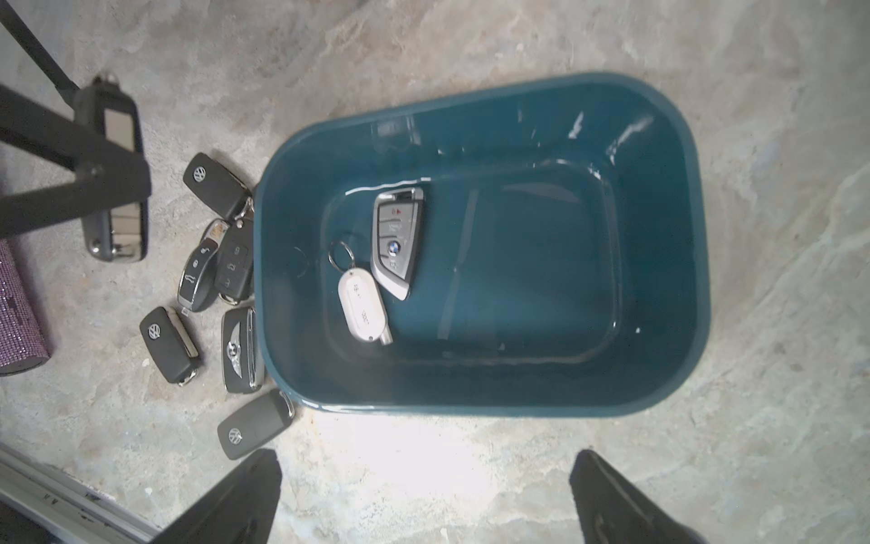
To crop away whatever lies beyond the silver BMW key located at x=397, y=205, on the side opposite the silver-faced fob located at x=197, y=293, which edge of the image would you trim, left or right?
right
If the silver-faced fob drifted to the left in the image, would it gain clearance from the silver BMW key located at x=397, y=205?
yes
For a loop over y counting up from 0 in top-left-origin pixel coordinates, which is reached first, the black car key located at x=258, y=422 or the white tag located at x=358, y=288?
the white tag
